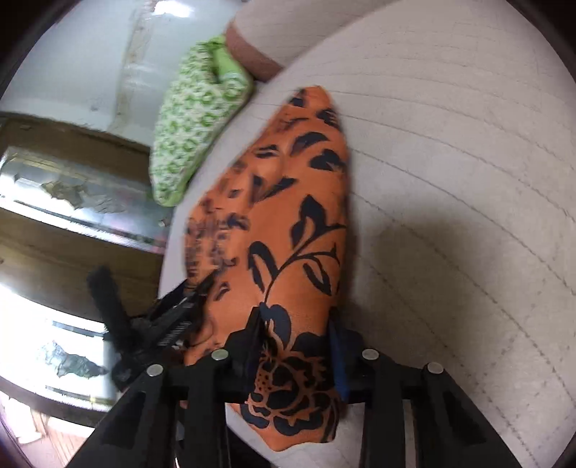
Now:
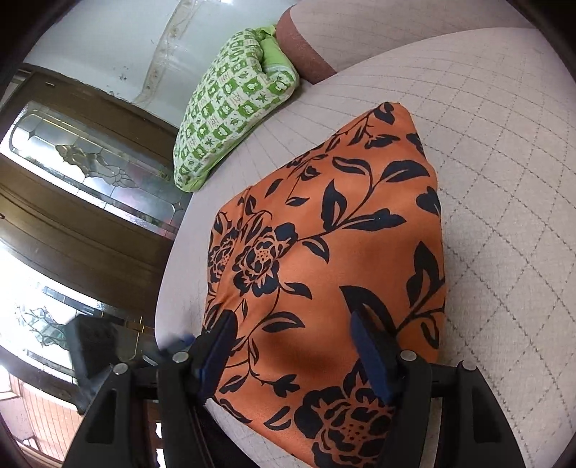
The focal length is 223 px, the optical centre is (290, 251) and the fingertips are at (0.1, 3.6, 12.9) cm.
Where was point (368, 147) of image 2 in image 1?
[283, 132]
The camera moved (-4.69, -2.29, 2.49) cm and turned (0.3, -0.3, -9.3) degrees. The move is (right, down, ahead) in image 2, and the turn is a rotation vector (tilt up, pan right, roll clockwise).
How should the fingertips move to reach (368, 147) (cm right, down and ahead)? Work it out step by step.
Same point in image 1: (283, 132)
Lens distortion: too large to triangulate
Depth ≈ 14.2 cm
Right of the camera ≈ 5.7 cm
Down from the camera ≈ -7.6 cm
Offset = (right, down, depth) - fingertips = (5.7, -7.6, 14.2) - (0.1, 3.6, 12.9) = (5.6, -11.2, 1.3) cm
Between the fingers? no
